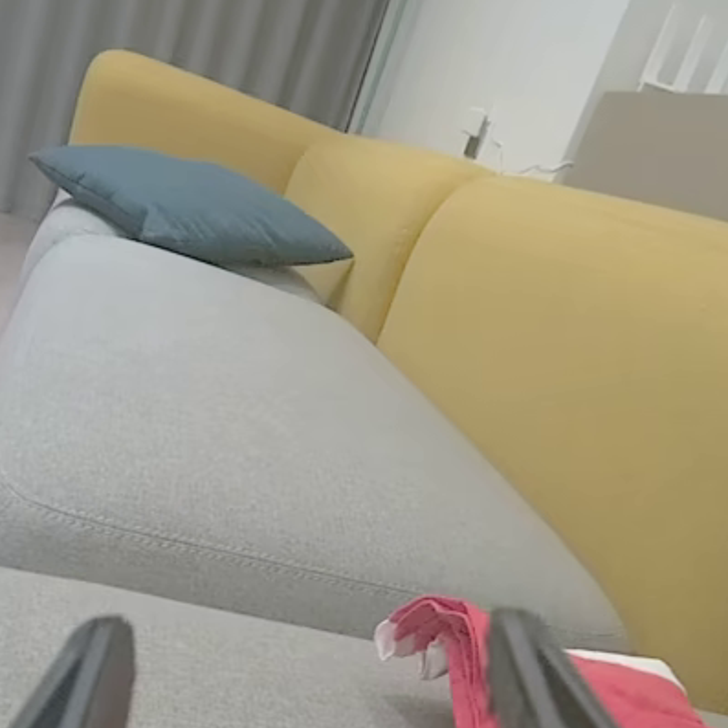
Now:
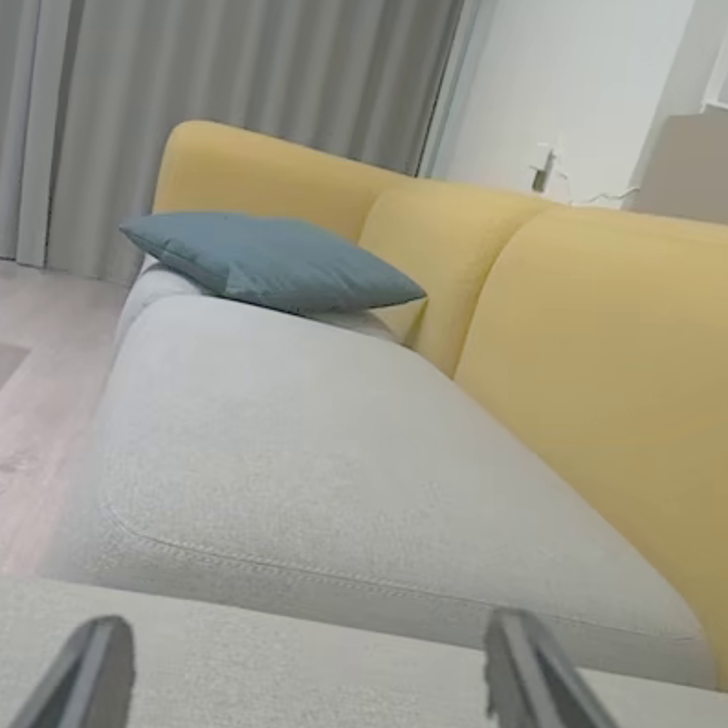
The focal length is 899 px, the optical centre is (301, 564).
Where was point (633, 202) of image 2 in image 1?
[567, 176]
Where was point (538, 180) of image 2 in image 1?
[471, 146]
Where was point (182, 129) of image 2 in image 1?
[104, 58]
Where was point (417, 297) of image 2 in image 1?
[343, 257]
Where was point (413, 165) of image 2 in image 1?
[343, 118]
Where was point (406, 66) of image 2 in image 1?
[342, 15]
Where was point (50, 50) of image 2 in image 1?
out of view
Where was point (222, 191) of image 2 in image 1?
[143, 128]
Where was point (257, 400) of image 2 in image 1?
[170, 355]
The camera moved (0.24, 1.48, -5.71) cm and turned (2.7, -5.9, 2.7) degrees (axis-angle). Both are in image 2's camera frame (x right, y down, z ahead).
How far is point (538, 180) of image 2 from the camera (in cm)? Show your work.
Same point in image 1: (471, 146)
Lens distortion: small
Corrected for the turn = (471, 146) rotated by (-2.7, 5.9, -2.7) degrees = (545, 178)
Disparity in x = 545 - 538 = 7 px, too small to triangulate
Estimated depth: about 232.6 cm
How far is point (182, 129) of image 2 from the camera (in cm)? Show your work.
Same point in image 1: (104, 58)
Lens distortion: too large to triangulate
Estimated depth: about 278.7 cm
